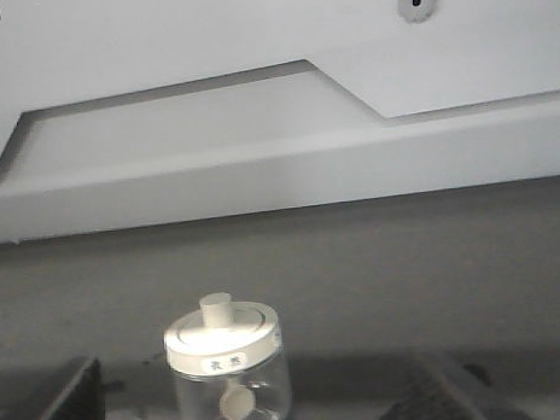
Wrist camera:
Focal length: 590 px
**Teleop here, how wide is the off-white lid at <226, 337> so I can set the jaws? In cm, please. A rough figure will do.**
8 cm

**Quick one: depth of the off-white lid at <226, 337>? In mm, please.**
396 mm

